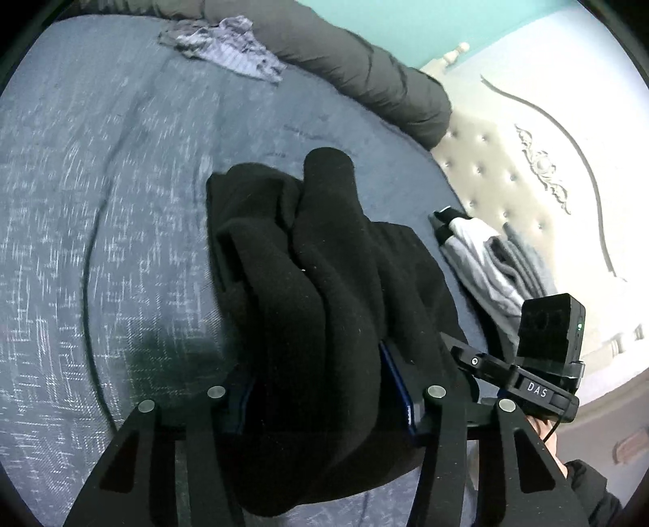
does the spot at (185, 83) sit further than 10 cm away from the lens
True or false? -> True.
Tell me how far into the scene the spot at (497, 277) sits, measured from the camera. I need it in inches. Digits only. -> 16.3
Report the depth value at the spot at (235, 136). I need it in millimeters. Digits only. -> 253
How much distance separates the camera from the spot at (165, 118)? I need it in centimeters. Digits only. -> 19.2
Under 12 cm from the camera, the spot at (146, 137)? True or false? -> False.
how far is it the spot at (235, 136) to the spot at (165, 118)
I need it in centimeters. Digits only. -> 9.1
